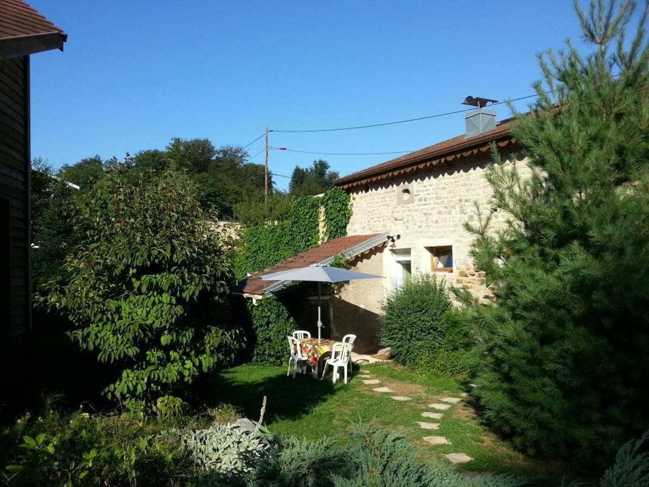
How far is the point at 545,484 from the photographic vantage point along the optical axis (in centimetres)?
470

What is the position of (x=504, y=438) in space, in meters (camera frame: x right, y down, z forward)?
(2.21, 2.40, 6.34)

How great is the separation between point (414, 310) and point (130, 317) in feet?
21.2

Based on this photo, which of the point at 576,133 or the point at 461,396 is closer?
the point at 576,133

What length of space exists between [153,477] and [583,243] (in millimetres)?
4641

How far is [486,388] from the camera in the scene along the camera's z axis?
614 cm

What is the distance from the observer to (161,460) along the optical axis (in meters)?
3.73

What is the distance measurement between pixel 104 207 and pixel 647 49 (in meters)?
6.08

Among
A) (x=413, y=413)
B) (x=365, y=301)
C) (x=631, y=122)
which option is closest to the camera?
(x=631, y=122)

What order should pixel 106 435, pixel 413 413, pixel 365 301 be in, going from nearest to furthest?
pixel 106 435
pixel 413 413
pixel 365 301

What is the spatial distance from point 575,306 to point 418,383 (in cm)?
475

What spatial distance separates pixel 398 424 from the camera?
6988mm

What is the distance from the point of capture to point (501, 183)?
6336 millimetres

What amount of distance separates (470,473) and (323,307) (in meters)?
7.27

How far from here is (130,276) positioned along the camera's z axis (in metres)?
5.21

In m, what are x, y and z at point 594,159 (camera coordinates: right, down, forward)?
(2.80, -0.87, 5.34)

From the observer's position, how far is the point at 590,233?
16.5ft

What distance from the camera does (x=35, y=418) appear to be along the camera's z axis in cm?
480

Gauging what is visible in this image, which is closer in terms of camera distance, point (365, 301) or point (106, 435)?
point (106, 435)

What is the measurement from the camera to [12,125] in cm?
703

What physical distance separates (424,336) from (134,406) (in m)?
6.37

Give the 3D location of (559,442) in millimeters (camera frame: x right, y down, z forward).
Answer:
(2371, 2007, 5207)

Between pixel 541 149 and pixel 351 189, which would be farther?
pixel 351 189
